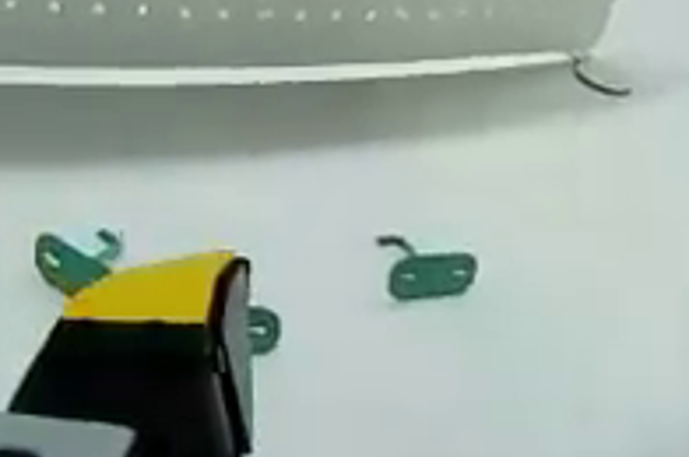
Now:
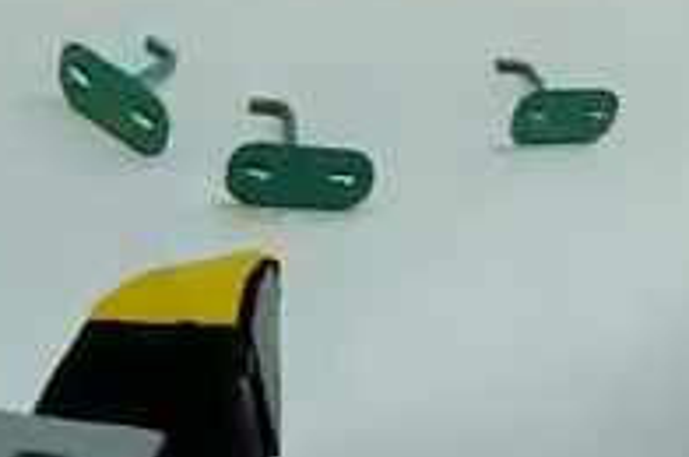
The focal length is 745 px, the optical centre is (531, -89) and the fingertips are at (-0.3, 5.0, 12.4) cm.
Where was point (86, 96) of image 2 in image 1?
[58, 274]
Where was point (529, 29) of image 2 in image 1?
[404, 208]
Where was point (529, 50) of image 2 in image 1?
[402, 227]
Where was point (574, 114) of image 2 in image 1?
[440, 273]
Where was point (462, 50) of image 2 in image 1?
[350, 230]
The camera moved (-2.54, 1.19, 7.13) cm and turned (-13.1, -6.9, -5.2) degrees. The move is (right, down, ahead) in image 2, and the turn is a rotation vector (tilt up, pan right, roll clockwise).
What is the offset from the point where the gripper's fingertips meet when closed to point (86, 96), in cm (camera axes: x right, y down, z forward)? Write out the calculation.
Match in image 1: (58, 274)
Lens distortion: too large to triangulate
Depth by eye ≈ 19.6 cm
Right of the camera ≈ -13.8 cm
Down from the camera ≈ 5.7 cm
From the fingertips = (right, down, depth) - fingertips = (-13.8, 5.7, 19.6) - (-0.3, 5.0, 12.4) = (-13.5, 0.7, 7.2) cm
Would the fingertips close on that exact spot? no
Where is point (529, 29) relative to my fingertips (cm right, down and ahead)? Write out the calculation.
Match in image 1: (404, 208)
Lens distortion: too large to triangulate
Depth by eye ≈ 32.8 cm
Right of the camera = (x - centre x) × depth / focal length = (529 - 531) × 32.8 / 745 = -0.1 cm
Down from the camera = (y - centre y) × depth / focal length = (29 - (-89)) × 32.8 / 745 = 5.2 cm
From the fingertips = (right, down, depth) - fingertips = (-0.1, 5.2, 32.8) - (-0.3, 5.0, 12.4) = (0.2, 0.2, 20.4) cm
Would the fingertips close on that exact spot? no
